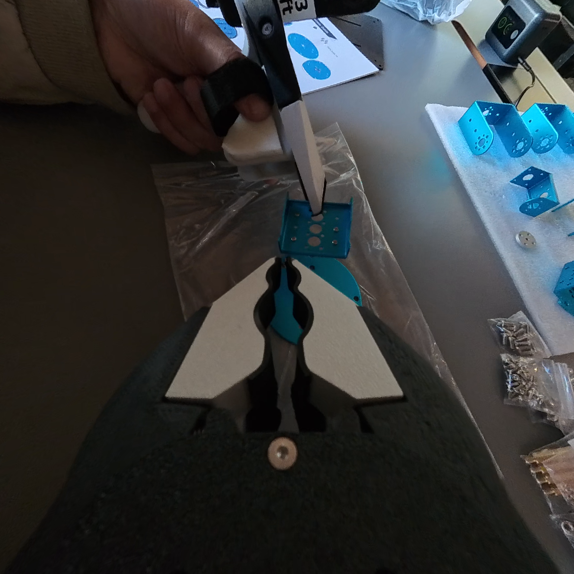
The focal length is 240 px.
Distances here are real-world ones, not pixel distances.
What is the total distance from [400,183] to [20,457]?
349mm

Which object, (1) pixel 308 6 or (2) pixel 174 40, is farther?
(1) pixel 308 6

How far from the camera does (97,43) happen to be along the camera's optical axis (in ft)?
0.523

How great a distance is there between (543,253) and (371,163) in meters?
0.199

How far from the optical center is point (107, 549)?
39 millimetres

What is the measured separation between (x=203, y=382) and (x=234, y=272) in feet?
0.412

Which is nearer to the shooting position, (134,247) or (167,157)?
(134,247)

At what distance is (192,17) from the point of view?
0.136 m

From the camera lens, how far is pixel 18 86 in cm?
18.2

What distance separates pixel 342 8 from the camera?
18.0 cm

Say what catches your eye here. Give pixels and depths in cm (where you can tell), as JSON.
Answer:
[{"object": "printed sheet", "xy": [336, 59], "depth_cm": 31.1}, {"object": "white foam sheet", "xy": [486, 197], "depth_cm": 26.4}, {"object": "thin blue disc", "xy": [287, 313]}, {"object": "small blue bracket", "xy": [315, 230], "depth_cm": 16.1}, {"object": "grey table", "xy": [405, 200], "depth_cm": 24.6}, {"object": "clear plastic bag", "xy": [216, 215]}]

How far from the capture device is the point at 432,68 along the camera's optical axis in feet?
1.150

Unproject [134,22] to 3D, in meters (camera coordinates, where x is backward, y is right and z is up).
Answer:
(-0.144, -0.091, 0.157)

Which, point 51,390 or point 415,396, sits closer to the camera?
point 415,396

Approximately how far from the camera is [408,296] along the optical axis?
0.206 meters

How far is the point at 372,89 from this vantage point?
305 millimetres

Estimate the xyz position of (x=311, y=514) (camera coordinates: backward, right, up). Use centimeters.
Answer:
(-4.2, 0.4, -3.9)

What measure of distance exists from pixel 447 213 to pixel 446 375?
164 millimetres
